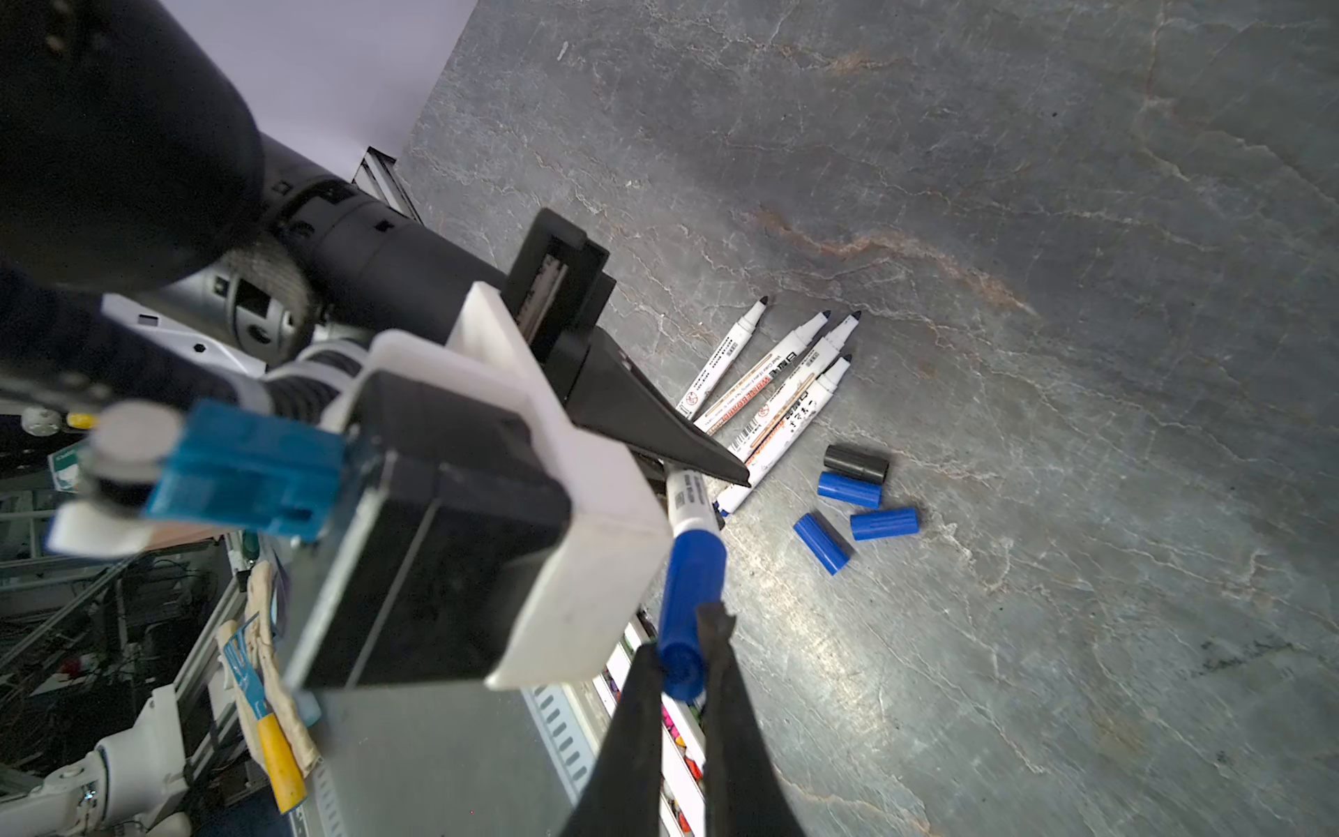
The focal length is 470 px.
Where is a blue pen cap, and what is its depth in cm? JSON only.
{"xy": [694, 579], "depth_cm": 10.3}
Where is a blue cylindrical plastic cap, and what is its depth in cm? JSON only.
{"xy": [858, 492], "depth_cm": 26.7}
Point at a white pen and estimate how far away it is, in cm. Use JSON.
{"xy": [741, 329], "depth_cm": 31.3}
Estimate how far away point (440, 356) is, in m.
0.079
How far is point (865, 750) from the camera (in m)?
0.267
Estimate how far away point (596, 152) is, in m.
0.403
